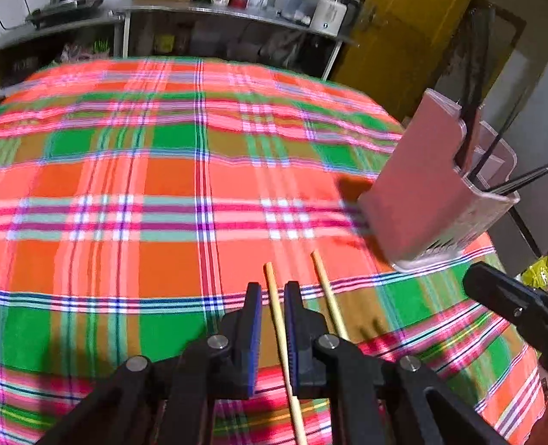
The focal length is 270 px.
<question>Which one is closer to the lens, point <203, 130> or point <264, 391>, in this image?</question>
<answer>Point <264, 391>.</answer>
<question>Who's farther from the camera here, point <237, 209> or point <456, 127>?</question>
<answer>Point <237, 209>.</answer>
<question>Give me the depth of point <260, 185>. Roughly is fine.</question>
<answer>24 cm.</answer>
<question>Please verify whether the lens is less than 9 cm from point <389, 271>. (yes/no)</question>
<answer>No.</answer>
